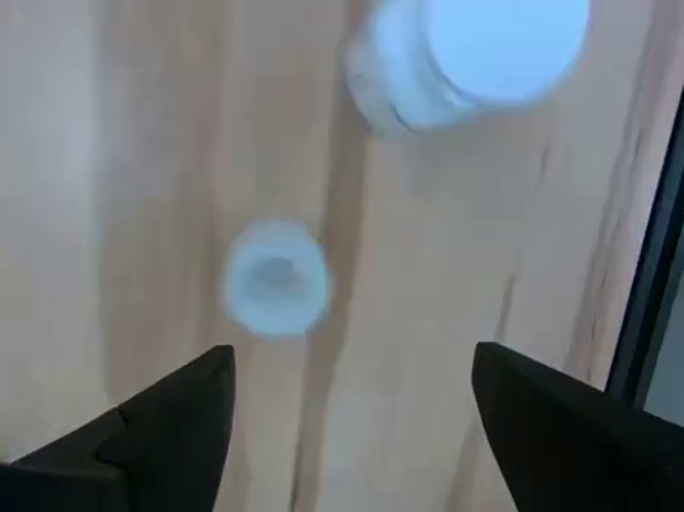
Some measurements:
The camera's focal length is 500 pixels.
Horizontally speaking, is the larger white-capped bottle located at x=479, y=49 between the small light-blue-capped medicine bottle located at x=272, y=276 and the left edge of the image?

no

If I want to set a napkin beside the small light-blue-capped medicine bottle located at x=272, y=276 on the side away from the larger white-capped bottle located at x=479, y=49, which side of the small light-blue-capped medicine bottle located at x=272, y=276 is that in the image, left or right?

left

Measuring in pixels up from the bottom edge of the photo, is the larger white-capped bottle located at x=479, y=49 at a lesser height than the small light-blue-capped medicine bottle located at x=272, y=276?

no

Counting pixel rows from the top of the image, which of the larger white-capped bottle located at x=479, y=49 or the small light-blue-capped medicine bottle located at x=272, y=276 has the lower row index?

the larger white-capped bottle

